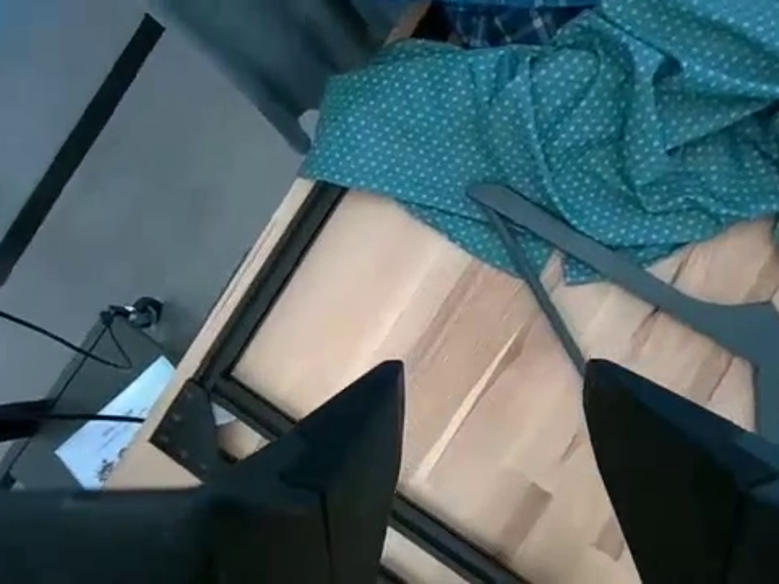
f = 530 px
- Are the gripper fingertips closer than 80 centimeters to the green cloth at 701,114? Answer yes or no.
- yes
